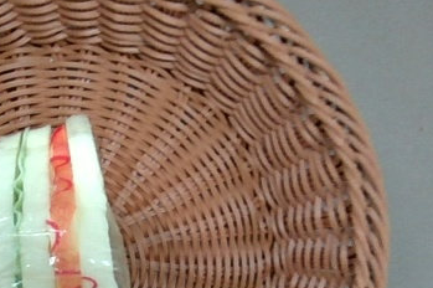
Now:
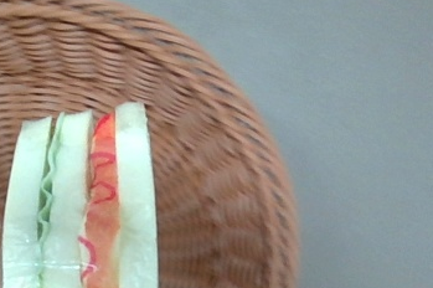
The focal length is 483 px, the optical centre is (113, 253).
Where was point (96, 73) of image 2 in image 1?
[142, 46]
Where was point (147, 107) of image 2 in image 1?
[198, 93]
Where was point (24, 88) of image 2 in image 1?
[52, 61]
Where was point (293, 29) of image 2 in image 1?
[366, 14]
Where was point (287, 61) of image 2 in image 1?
[358, 51]
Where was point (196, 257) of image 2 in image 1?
[247, 274]
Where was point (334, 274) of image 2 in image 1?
out of view
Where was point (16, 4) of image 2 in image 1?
out of view
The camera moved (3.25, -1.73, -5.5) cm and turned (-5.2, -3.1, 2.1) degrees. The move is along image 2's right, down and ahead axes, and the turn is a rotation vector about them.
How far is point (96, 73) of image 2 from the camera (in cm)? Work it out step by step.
In image 1: (142, 46)
Lens distortion: small
With the camera's turn undone = (142, 46) rotated by (5.2, 3.1, -2.1) degrees = (161, -11)
Shift in y = -11 - 73 = -84 px
Pixels from centre = -11 - 253 = -264 px
Depth = (focal length × move down - pixels from centre × move ahead) / shift = (483 × (-1.73) - (-264) × (-5.5)) / (-84) = (-835.59 - 1452) / (-84) = -2287.59 / (-84) = 27.2 cm
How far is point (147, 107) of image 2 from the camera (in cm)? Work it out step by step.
In image 1: (198, 93)
Lens distortion: small
With the camera's turn undone = (198, 93) rotated by (5.2, 3.1, -2.1) degrees = (222, 37)
Shift in x = 222 - 147 = 75 px
Pixels from centre = 222 - 113 = 109 px
Depth = (focal length × move right - pixels from centre × move ahead) / shift = (483 × 3.25 - 109 × (-5.5)) / 75 = (1569.75 - (-599.5)) / 75 = 2169.25 / 75 = 28.9 cm
